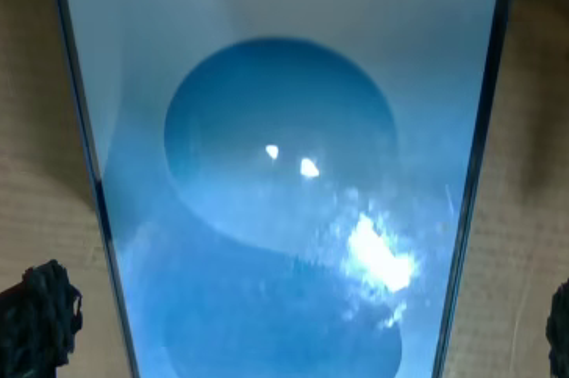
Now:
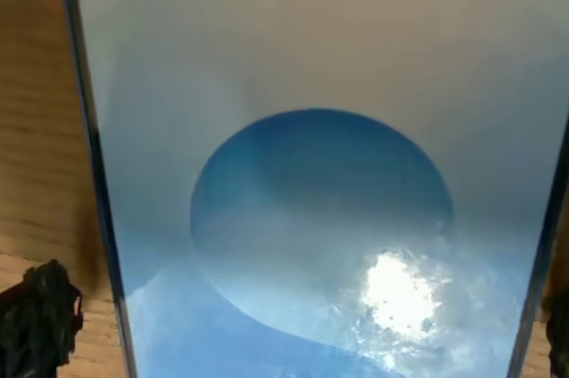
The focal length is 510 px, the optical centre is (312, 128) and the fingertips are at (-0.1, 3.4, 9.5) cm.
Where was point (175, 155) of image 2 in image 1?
[150, 80]
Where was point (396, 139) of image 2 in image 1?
[345, 66]
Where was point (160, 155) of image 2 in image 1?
[136, 82]
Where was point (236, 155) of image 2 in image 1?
[205, 80]
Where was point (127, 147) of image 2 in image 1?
[106, 74]
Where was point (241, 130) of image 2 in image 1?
[208, 57]
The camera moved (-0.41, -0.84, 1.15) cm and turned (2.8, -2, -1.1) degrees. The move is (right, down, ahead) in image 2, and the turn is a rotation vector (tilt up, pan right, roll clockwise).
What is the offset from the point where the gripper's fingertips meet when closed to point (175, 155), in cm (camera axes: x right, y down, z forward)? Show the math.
Match in image 1: (150, 80)
Lens distortion: small
Corrected for the turn = (150, 80) rotated by (-2.8, 2, 1.1) degrees = (171, 103)
Disparity in y = 103 - 155 = -52 px
Pixels from centre = 103 - 128 = -25 px
Depth = (focal length × move down - pixels from centre × move ahead) / disparity = (510 × (-0.84) - (-25) × 1.15) / (-52) = (-428.4 - (-28.75)) / (-52) = -399.65 / (-52) = 7.7 cm
Right of the camera = (x - centre x) × depth / focal length = (175 - 312) × 7.7 / 510 = -2.1 cm
Down from the camera = (y - centre y) × depth / focal length = (155 - 128) × 7.7 / 510 = 0.4 cm
Offset = (right, down, depth) - fingertips = (-2.1, 0.4, 7.7) - (-0.1, 3.4, 9.5) = (-2.0, -3.0, -1.8) cm
Would closing now pinch that exact spot? no
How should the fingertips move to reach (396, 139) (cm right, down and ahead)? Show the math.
Match in image 1: (345, 66)
Lens distortion: small
Corrected for the turn = (345, 66) rotated by (-2.8, 2, 1.1) degrees = (364, 92)
Disparity in y = 92 - 139 = -47 px
Pixels from centre = 92 - 128 = -36 px
Depth = (focal length × move down - pixels from centre × move ahead) / disparity = (510 × (-0.84) - (-36) × 1.15) / (-47) = (-428.4 - (-41.4)) / (-47) = -387 / (-47) = 8.2 cm
Right of the camera = (x - centre x) × depth / focal length = (396 - 312) × 8.2 / 510 = 1.4 cm
Down from the camera = (y - centre y) × depth / focal length = (139 - 128) × 8.2 / 510 = 0.2 cm
Offset = (right, down, depth) - fingertips = (1.4, 0.2, 8.2) - (-0.1, 3.4, 9.5) = (1.5, -3.2, -1.3) cm
Would closing now pinch that exact spot? no
